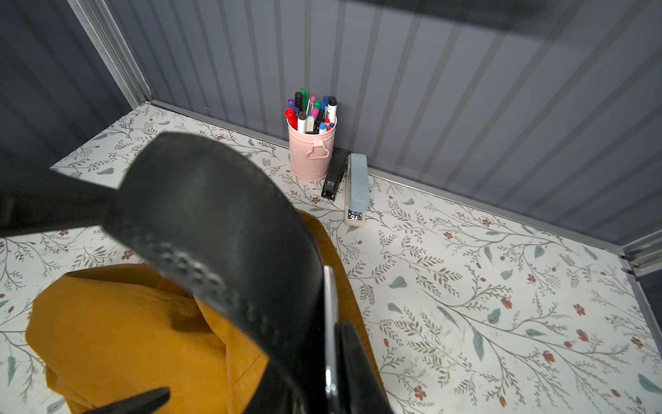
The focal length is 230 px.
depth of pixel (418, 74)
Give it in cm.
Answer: It's roughly 38.3 centimetres from the lens.
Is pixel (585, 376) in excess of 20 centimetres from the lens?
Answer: yes
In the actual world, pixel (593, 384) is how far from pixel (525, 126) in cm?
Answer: The distance is about 35.5 centimetres.
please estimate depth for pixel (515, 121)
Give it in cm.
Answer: 37.9 centimetres or so.
